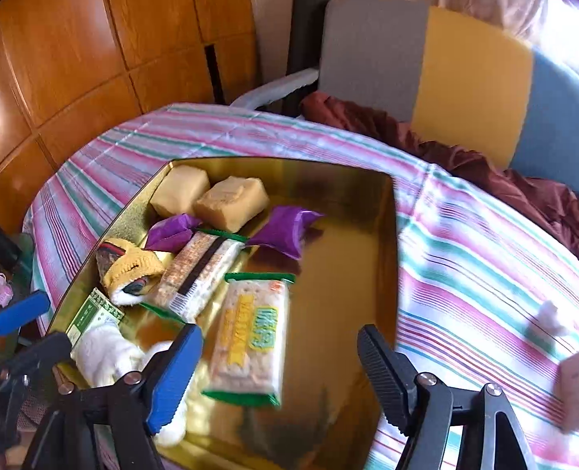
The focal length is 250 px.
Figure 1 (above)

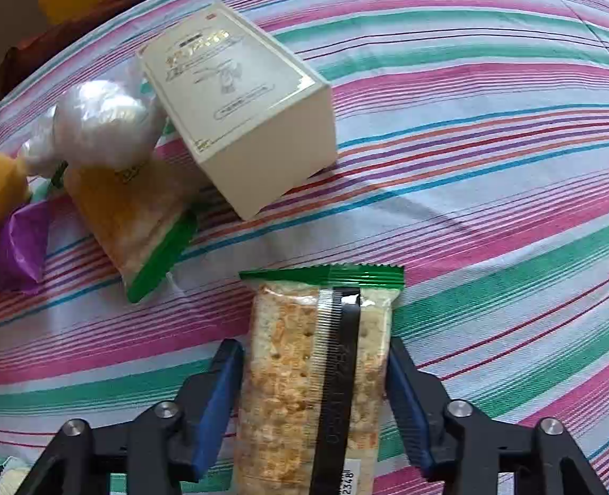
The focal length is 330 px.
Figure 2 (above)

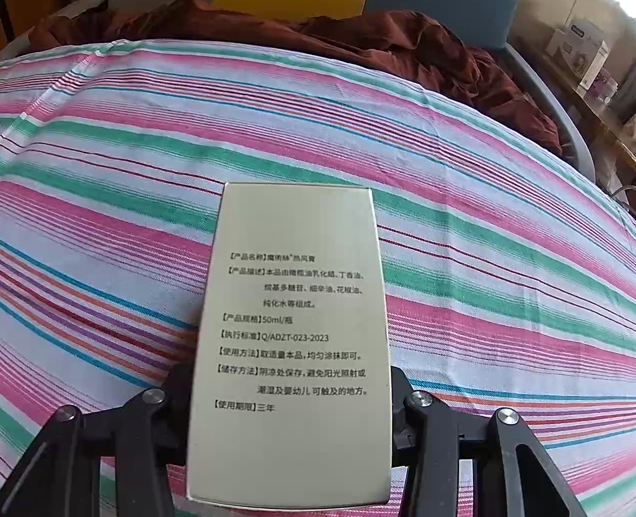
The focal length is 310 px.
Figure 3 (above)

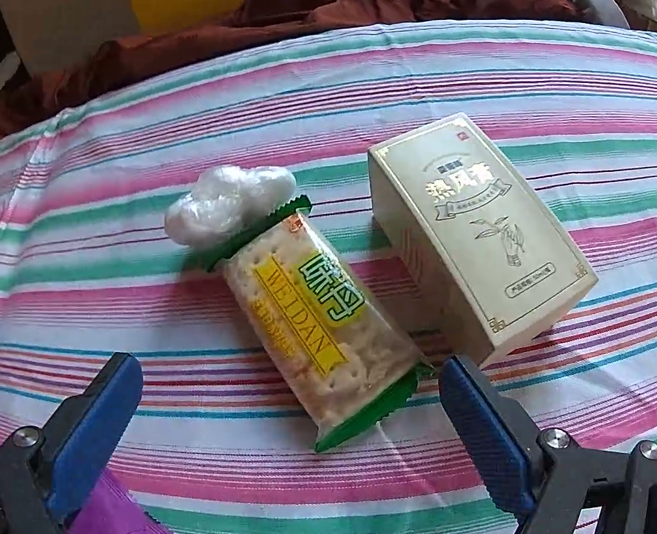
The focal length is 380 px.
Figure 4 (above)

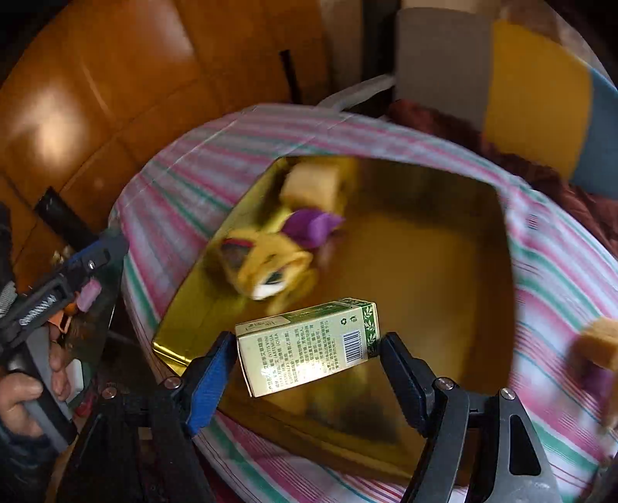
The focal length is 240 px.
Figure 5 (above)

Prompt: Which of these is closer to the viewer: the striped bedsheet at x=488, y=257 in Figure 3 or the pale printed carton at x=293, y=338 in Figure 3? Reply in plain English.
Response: Pretty sure it's the pale printed carton.

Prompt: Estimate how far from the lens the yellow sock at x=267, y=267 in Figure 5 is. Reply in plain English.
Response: Somewhere near 0.208 m.

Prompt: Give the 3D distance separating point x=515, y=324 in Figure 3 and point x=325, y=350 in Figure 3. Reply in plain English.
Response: That's roughly 0.140 m.

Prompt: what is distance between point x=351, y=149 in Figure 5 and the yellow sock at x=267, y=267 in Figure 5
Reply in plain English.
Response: That's roughly 0.261 m.

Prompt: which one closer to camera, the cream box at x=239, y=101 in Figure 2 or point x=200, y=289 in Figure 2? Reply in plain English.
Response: That would be the cream box at x=239, y=101 in Figure 2.

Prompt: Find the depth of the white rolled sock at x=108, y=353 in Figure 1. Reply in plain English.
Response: Maybe 0.131 m.

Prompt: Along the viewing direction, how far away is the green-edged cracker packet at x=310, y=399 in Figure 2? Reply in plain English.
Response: The depth is 0.097 m.

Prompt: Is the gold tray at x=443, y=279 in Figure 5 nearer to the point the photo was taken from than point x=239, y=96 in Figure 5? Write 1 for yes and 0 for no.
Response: 1

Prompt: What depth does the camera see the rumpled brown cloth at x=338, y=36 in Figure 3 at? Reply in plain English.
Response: 0.335 m from the camera.

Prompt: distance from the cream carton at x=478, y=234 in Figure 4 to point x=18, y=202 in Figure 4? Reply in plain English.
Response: Looks like 0.356 m.

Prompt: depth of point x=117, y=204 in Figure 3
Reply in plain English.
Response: That's 0.137 m.

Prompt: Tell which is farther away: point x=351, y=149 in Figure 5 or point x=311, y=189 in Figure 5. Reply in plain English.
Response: Point x=351, y=149 in Figure 5 sits farther back.

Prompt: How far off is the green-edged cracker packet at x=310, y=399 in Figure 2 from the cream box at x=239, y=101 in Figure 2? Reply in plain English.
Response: Roughly 0.102 m.

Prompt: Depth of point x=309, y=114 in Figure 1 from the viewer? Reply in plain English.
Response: Depth: 0.471 m.

